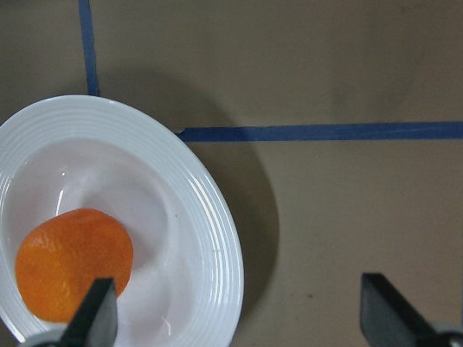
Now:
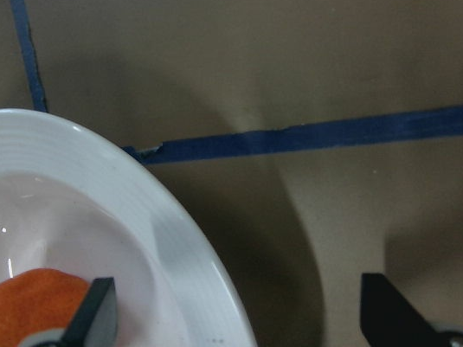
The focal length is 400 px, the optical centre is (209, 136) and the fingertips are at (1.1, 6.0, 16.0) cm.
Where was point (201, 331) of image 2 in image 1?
[206, 246]
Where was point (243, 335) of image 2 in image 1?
[235, 247]
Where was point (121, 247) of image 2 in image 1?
[147, 196]
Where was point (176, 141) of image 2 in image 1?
[194, 128]
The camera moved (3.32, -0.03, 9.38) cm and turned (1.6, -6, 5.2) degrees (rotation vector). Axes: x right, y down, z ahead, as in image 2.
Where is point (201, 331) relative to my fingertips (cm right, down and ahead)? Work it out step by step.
In image 1: (206, 246)
Lens distortion: small
Corrected for the turn = (206, 246) rotated by (-1.6, 6, -5.2) degrees = (259, 257)
Shift in y = 257 - 331 = -74 px
Pixels from centre = 257 - 136 = 121 px
Depth = (focal length * move down - pixels from centre * move ahead) / shift = (400 * (-0.03) - 121 * 9.38) / (-74) = (-12 - 1134.98) / (-74) = -1146.98 / (-74) = 15.5 cm
Right of the camera = (x - centre x) * depth / focal length = (201 - 209) * 15.5 / 400 = -0.3 cm
Down from the camera = (y - centre y) * depth / focal length = (331 - 136) * 15.5 / 400 = 7.6 cm
From the fingertips = (right, down, depth) - fingertips = (-0.3, 7.6, 15.5) - (1.1, 6.0, 16.0) = (-1.4, 1.6, -0.5) cm
Between the fingers? maybe
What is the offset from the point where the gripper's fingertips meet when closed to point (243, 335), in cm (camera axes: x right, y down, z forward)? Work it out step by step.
In image 1: (235, 247)
Lens distortion: small
Corrected for the turn = (235, 247) rotated by (-1.6, 6, -5.2) degrees = (289, 256)
Shift in y = 256 - 335 = -79 px
Pixels from centre = 256 - 136 = 120 px
Depth = (focal length * move down - pixels from centre * move ahead) / shift = (400 * (-0.03) - 120 * 9.38) / (-79) = (-12 - 1125.6) / (-79) = -1137.6 / (-79) = 14.4 cm
Right of the camera = (x - centre x) * depth / focal length = (243 - 209) * 14.4 / 400 = 1.2 cm
Down from the camera = (y - centre y) * depth / focal length = (335 - 136) * 14.4 / 400 = 7.2 cm
From the fingertips = (right, down, depth) - fingertips = (1.2, 7.2, 14.4) - (1.1, 6.0, 16.0) = (0.1, 1.2, -1.6) cm
Between the fingers? maybe
